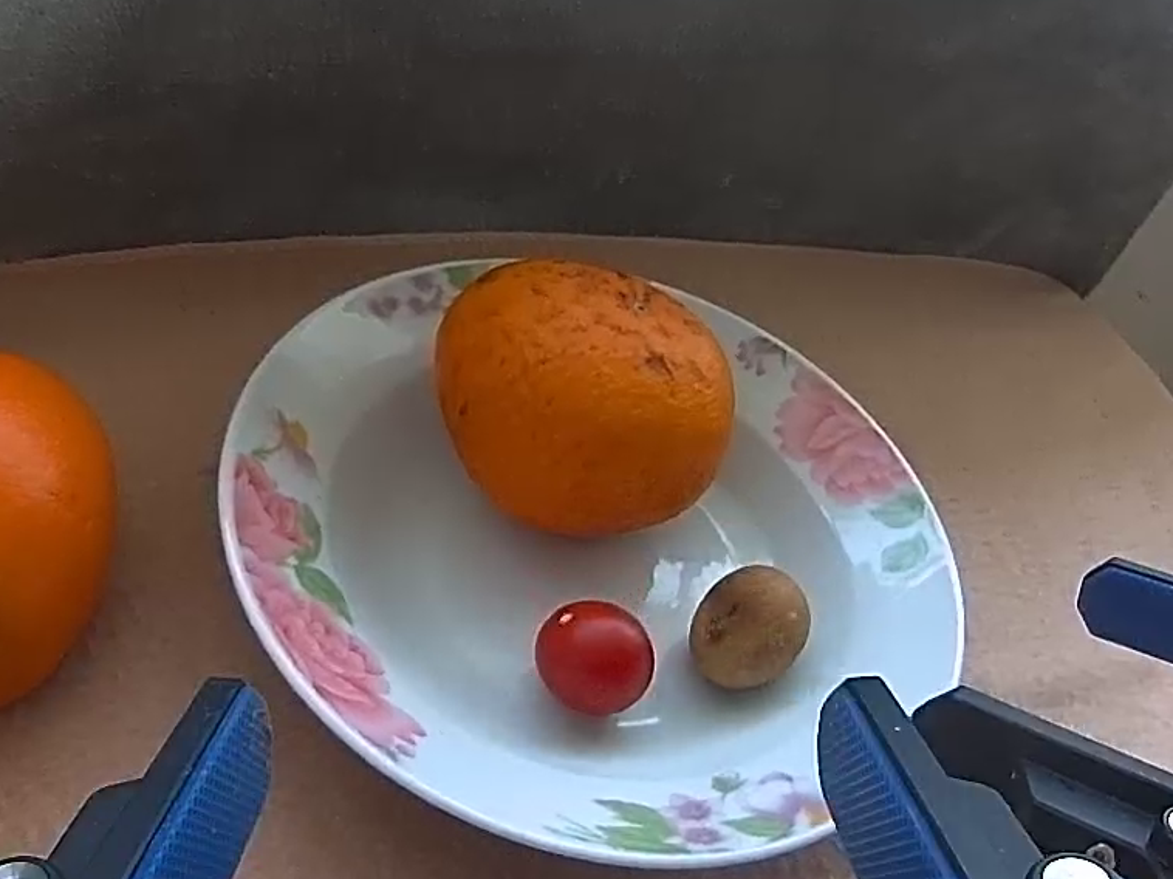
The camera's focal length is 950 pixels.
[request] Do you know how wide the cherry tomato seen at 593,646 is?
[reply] 2.5 cm
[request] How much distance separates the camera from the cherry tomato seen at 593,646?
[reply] 19.2 cm
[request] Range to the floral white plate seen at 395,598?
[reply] 20.6 cm
